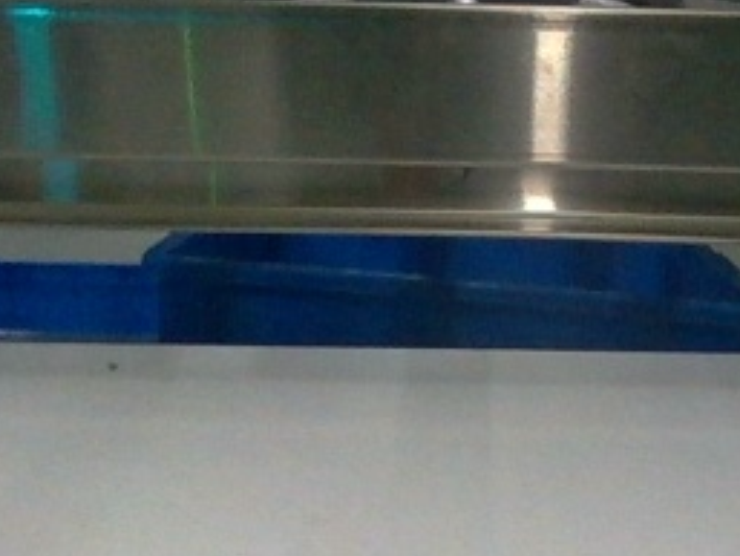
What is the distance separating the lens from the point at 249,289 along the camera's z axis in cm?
87.4

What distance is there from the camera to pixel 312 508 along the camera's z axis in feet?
1.55

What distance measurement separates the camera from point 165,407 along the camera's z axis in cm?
55.2

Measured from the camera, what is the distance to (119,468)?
0.51 meters

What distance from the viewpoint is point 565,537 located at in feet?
1.49

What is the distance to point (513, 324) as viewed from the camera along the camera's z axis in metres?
0.86

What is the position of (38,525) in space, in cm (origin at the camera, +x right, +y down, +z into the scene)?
(-13.2, 10.0, 46.9)

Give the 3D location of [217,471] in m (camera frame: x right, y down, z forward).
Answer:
(-0.065, 0.084, 0.501)

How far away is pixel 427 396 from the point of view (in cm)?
55.6

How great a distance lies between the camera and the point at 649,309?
33.50 inches

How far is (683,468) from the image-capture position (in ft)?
1.63
